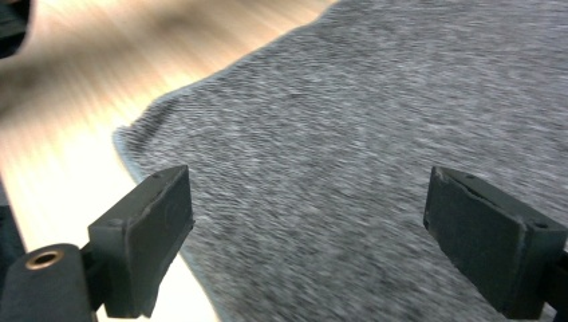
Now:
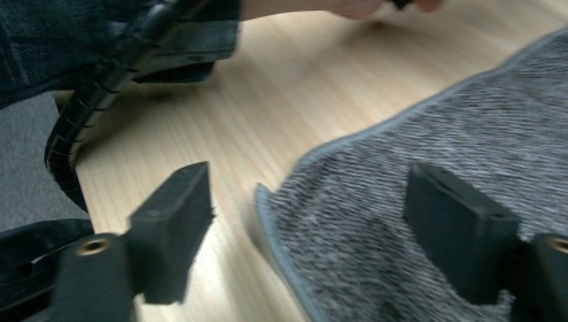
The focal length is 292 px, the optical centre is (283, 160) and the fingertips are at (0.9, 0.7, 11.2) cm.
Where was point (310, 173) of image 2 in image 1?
[154, 111]
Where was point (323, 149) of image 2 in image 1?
[169, 95]
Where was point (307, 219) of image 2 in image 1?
[153, 143]
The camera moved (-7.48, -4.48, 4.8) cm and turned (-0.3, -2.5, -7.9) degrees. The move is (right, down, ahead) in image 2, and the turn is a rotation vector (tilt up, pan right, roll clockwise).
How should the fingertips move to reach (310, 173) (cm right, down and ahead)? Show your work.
Same point in image 1: (154, 111)
Lens distortion: small
Corrected for the turn = (154, 111) rotated by (0.3, 2.5, 7.9) degrees = (177, 94)
Parallax in x = 177 − 310 = -133 px
Pixels from centre = 177 − 283 = -106 px
Depth = (focal length × move right − pixels from centre × move ahead) ÷ parallax = (292 × (-7.48) − (-106) × 4.8) ÷ (-133) = (-2184.16 − (-508.8)) ÷ (-133) = -1675.36 ÷ (-133) = 12.6 cm
Right of the camera = (x − centre x) × depth ÷ focal length = (310 − 283) × 12.6 ÷ 292 = 1.2 cm
Down from the camera = (y − centre y) × depth ÷ focal length = (173 − 160) × 12.6 ÷ 292 = 0.6 cm
Offset = (right, down, depth) − fingertips = (1.2, 0.6, 12.6) − (0.9, 0.7, 11.2) = (0.3, -0.1, 1.4) cm
Is that point where the fingertips would close? maybe
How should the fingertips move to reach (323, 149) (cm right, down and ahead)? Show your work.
Same point in image 1: (169, 95)
Lens distortion: small
Corrected for the turn = (169, 95) rotated by (0.3, 2.5, 7.9) degrees = (193, 80)
Parallax in x = 193 − 323 = -130 px
Pixels from centre = 193 − 283 = -90 px
Depth = (focal length × move right − pixels from centre × move ahead) ÷ parallax = (292 × (-7.48) − (-90) × 4.8) ÷ (-130) = (-2184.16 − (-432)) ÷ (-130) = -1752.16 ÷ (-130) = 13.5 cm
Right of the camera = (x − centre x) × depth ÷ focal length = (323 − 283) × 13.5 ÷ 292 = 1.8 cm
Down from the camera = (y − centre y) × depth ÷ focal length = (149 − 160) × 13.5 ÷ 292 = -0.5 cm
Offset = (right, down, depth) − fingertips = (1.8, -0.5, 13.5) − (0.9, 0.7, 11.2) = (0.9, -1.2, 2.3) cm
Is that point where the fingertips would close? no
